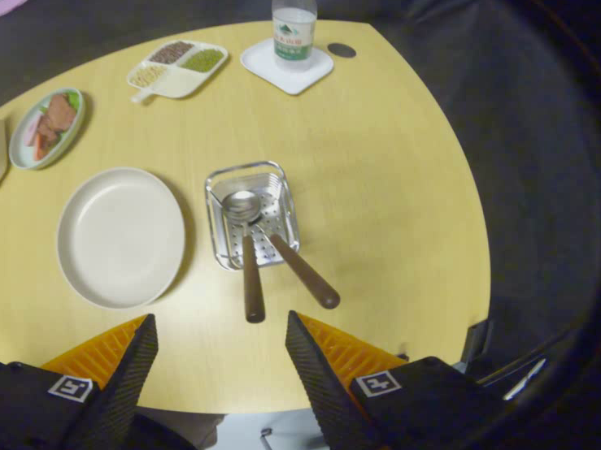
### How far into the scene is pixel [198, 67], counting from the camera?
The picture puts pixel [198, 67] at a depth of 366 mm.

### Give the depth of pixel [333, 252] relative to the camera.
The camera is separated from pixel [333, 252] by 329 mm.

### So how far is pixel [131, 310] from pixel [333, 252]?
distance from pixel [131, 310] to pixel [333, 252] is roughly 279 mm

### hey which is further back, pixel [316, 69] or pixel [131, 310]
Depth comparison of pixel [316, 69] and pixel [131, 310]: the farther is pixel [316, 69].

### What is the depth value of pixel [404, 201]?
Along the camera's viewing axis, pixel [404, 201] is 356 mm out.

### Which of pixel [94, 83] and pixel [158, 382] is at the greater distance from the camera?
Between pixel [94, 83] and pixel [158, 382], the more distant from the lens is pixel [94, 83].

